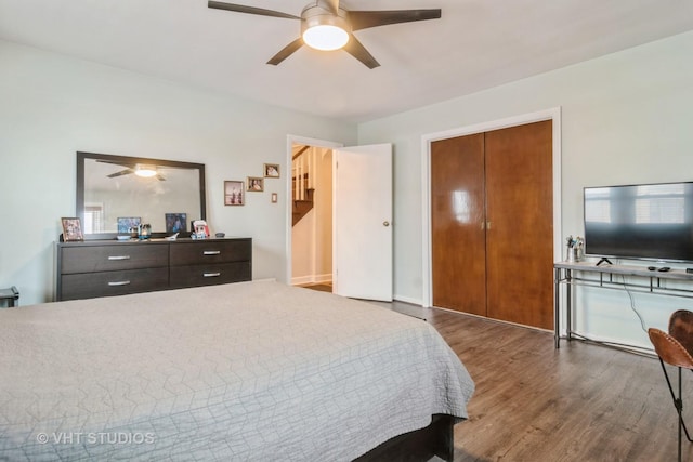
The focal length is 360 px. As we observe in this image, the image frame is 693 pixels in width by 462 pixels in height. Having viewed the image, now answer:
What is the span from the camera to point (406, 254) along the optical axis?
4.72 metres

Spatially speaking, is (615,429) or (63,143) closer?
(615,429)

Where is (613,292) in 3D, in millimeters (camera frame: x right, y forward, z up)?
(2307, 3068, -533)

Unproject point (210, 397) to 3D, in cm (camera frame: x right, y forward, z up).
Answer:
(-33, 87, -41)

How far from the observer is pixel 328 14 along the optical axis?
2.02 m

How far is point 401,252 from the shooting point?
477 cm

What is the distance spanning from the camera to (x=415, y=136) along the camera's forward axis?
4.57 m

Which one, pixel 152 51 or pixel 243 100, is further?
pixel 243 100

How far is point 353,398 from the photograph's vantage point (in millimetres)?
1117

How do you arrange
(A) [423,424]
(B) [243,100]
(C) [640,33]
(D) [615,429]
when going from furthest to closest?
1. (B) [243,100]
2. (C) [640,33]
3. (D) [615,429]
4. (A) [423,424]

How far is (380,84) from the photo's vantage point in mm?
3676

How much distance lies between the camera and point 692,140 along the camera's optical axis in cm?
268

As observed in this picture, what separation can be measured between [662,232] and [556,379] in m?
1.43

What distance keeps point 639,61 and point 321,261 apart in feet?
16.4

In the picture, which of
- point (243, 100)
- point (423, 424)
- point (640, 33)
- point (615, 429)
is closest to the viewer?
point (423, 424)

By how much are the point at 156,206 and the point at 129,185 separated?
29cm

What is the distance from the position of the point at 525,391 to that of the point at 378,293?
264cm

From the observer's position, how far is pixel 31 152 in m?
2.87

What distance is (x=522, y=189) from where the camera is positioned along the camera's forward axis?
3637 millimetres

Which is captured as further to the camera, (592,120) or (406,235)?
(406,235)

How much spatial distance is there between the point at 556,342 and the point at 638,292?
0.77 metres

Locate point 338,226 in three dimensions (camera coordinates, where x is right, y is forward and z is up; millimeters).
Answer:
(-117, 5133, 63)

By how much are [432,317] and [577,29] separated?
291cm
